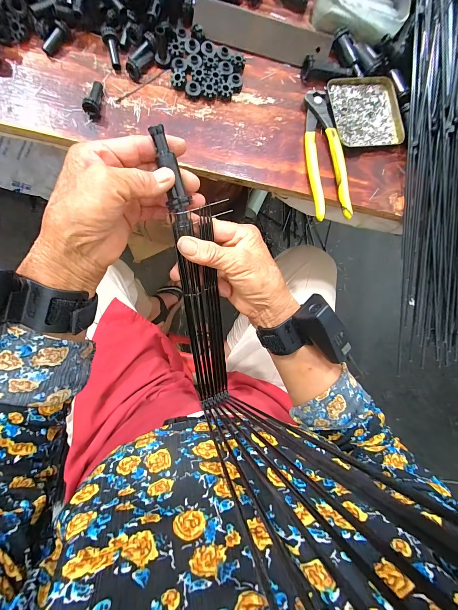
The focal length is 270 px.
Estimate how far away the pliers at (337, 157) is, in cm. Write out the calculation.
Edges: (324, 92), (343, 216)
True size parallel to the image plane: about 16.0 cm
Apparent size = sqrt((343 - 324)^2 + (216 - 92)^2) = 125 px
Depth = focal length * true size / apparent size = 270 * 16.0 / 125 = 34.6 cm
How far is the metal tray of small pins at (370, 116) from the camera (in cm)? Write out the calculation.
Edges: (332, 111), (400, 111)
True size parallel to the image plane: about 9.2 cm
Apparent size = 400 - 332 = 68 px
Depth = focal length * true size / apparent size = 270 * 9.2 / 68 = 36.5 cm
